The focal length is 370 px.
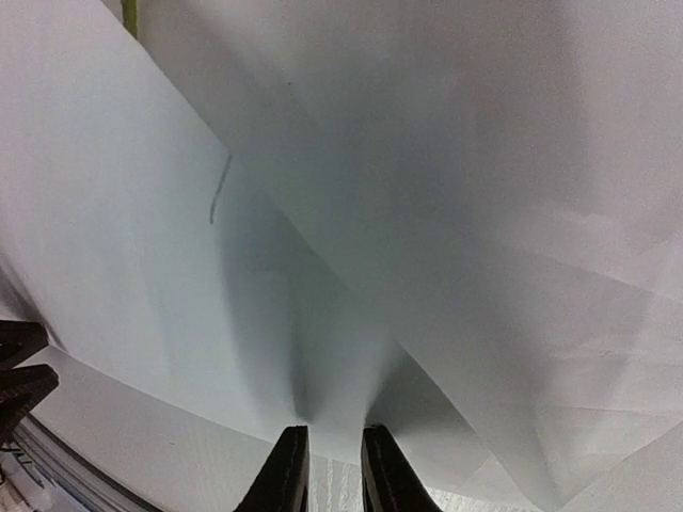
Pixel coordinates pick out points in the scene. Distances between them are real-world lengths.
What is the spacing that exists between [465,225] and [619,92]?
0.053m

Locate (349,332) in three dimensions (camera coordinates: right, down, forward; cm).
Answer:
(0.4, 2.1, 10.3)

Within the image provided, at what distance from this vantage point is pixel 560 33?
6.4 cm

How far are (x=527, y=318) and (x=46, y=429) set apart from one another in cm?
36.6

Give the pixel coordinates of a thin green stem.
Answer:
[130,13]

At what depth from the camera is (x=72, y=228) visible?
0.135 meters

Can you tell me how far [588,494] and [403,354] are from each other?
95mm

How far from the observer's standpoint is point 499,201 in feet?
0.264

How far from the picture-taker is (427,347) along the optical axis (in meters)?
0.097

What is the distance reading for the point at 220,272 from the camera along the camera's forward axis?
0.368 feet

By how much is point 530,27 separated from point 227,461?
7.42 inches

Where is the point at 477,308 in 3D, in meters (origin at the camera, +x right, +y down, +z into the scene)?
(0.037, 0.013, 0.089)

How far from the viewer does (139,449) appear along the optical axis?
0.170m

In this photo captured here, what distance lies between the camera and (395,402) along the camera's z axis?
10.5 cm

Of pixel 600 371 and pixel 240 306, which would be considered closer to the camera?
pixel 600 371

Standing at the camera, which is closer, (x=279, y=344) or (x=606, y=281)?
(x=606, y=281)

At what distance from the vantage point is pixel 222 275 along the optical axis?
0.112m

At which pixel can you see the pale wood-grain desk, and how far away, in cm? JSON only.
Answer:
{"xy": [160, 469], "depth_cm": 16.9}
